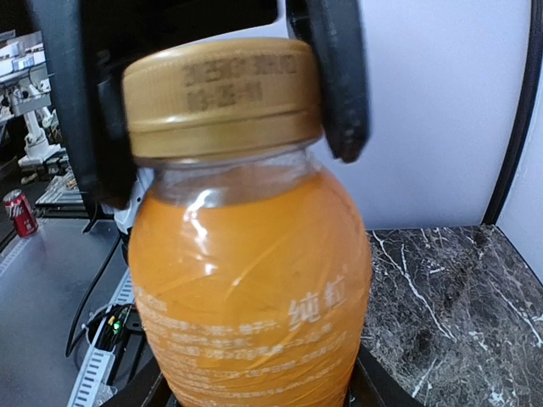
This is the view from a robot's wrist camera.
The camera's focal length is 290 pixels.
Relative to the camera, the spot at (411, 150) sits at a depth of 53.6 cm.
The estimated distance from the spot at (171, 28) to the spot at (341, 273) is 10.2 cm.
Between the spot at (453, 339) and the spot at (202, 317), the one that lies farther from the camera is the spot at (453, 339).
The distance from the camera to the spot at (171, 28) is 9.3 cm.
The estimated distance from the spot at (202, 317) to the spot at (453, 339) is 45.9 cm.
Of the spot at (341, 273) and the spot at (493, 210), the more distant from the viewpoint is the spot at (493, 210).
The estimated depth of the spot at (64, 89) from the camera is 4.5 cm.
